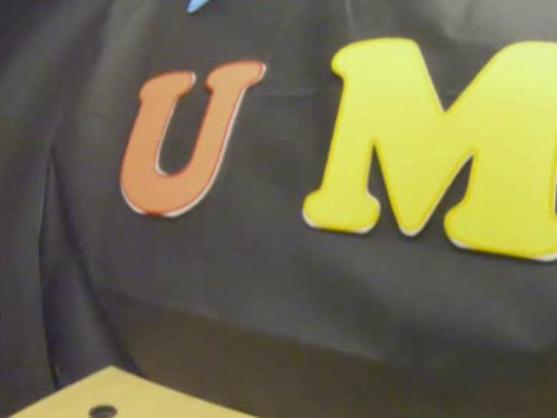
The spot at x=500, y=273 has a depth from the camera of 47 cm.
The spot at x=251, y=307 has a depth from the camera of 67 cm.
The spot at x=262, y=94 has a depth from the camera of 70 cm.
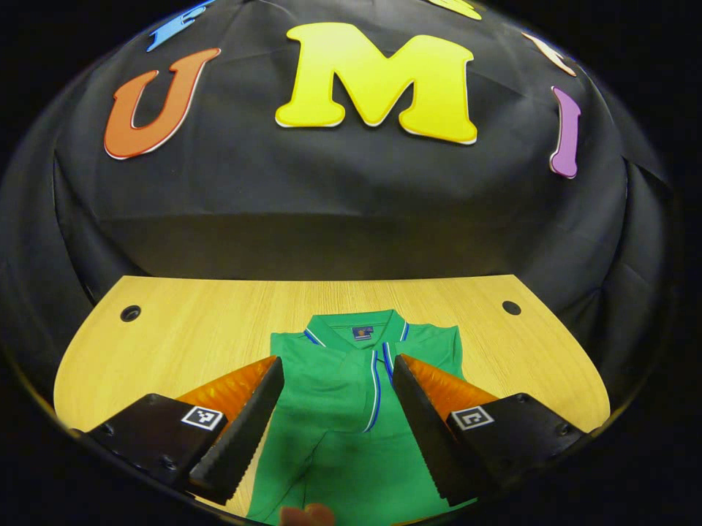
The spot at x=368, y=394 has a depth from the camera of 25 cm.
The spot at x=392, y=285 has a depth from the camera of 50 cm.
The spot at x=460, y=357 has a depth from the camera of 31 cm.
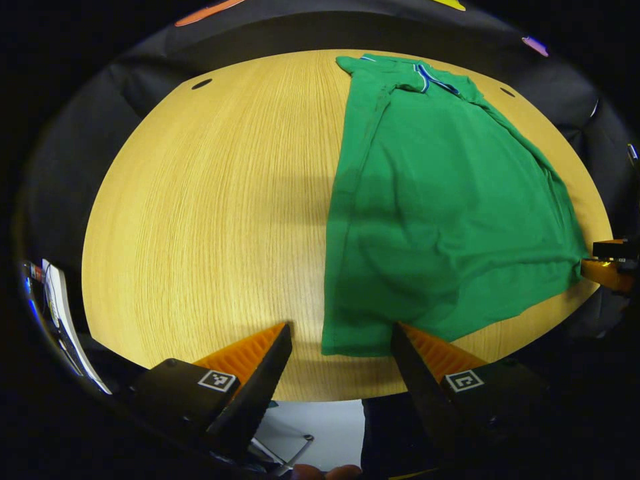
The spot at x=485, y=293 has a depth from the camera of 14 cm.
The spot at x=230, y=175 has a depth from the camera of 20 cm.
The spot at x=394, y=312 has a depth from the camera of 14 cm.
